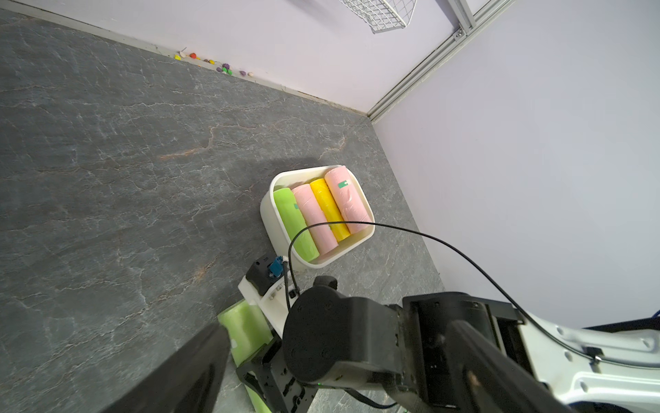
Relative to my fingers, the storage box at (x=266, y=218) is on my left.
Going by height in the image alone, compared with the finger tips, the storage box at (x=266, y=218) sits higher.
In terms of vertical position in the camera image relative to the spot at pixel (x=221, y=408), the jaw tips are further up.
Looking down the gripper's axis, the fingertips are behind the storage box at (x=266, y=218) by 27.7cm.
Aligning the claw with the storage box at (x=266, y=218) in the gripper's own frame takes 11.0cm to the left and 10.8cm down.
